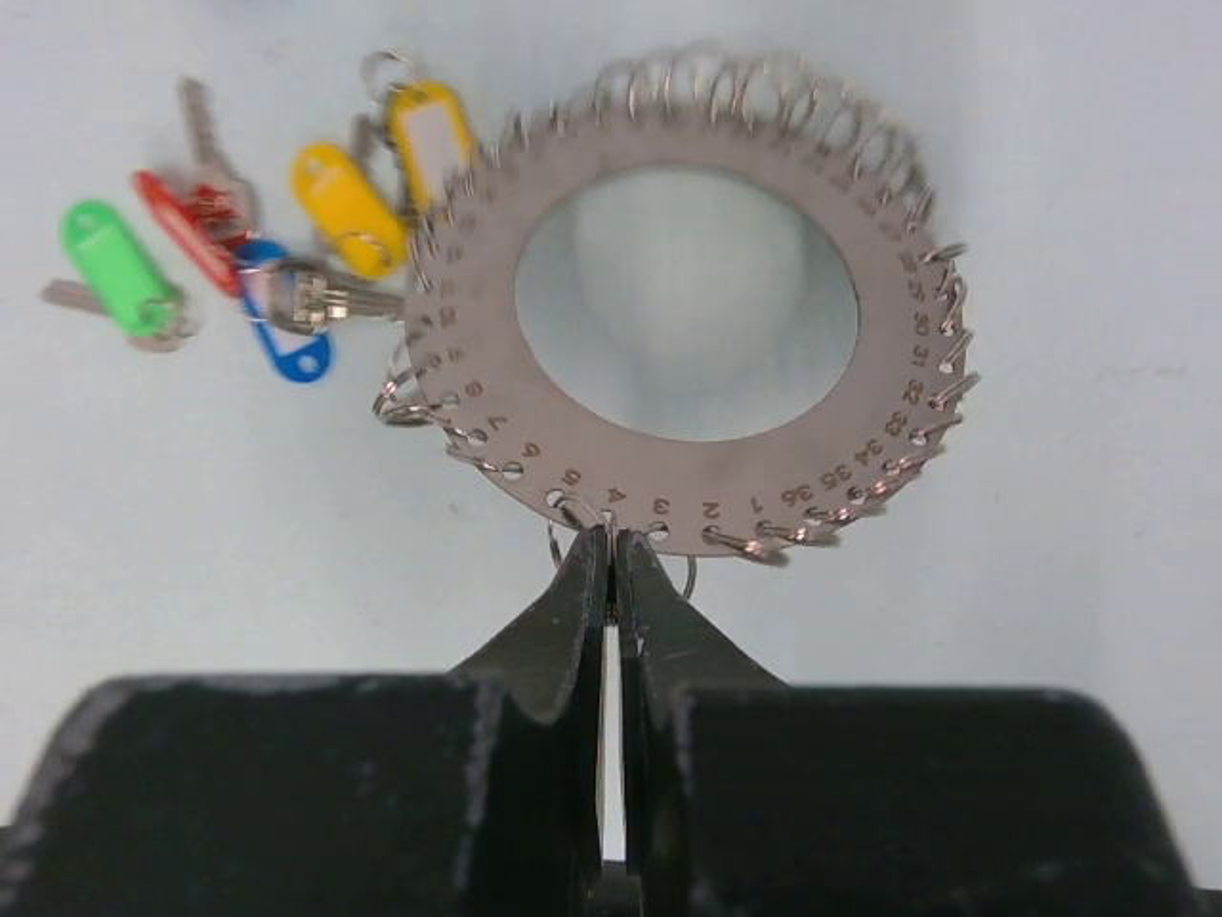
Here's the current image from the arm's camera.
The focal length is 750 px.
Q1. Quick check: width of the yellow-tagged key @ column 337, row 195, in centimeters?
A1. 2.2 cm

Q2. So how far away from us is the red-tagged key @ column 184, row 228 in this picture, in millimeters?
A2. 234 mm

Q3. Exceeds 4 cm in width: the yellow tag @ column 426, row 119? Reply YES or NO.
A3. NO

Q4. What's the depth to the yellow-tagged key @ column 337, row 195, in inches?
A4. 9.1 in

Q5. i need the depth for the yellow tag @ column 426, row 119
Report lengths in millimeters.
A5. 222 mm

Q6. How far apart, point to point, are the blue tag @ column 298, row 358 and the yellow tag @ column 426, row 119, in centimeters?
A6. 8.8 cm

